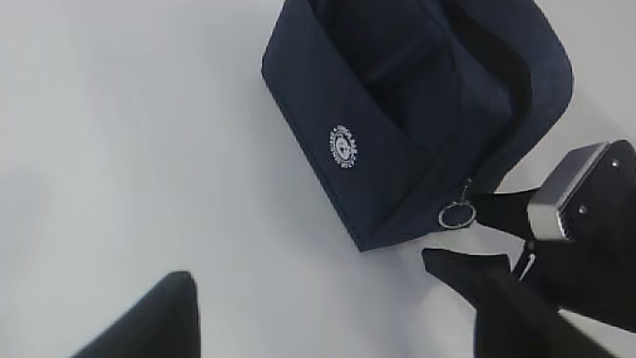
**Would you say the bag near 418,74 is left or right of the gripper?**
Confirmed: right.

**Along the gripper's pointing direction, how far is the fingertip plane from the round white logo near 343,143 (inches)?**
Approx. 14.0 inches.

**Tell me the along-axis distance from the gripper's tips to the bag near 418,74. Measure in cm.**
Something like 30.0 centimeters.

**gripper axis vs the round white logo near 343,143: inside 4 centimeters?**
No.

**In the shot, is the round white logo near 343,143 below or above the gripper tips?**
In the shot, the round white logo near 343,143 is above the gripper tips.

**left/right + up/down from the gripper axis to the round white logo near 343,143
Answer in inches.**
It's 0.3 inches right and 3.8 inches down in the gripper's frame.

